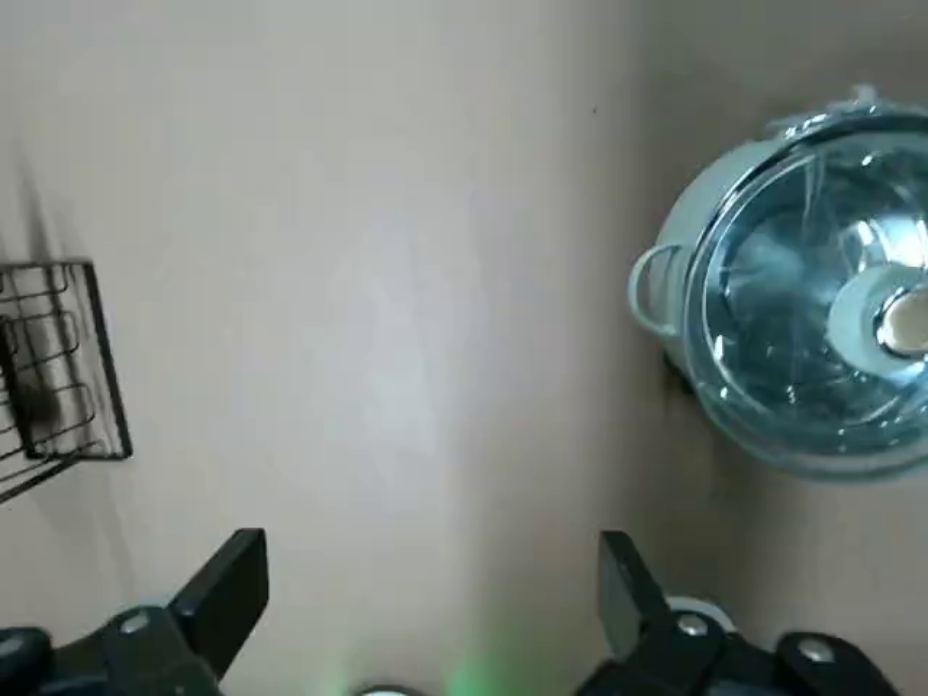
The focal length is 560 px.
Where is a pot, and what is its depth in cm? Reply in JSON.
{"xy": [806, 355], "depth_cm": 47.2}
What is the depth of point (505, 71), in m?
0.503
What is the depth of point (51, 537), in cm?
70.2
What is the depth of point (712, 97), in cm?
48.6
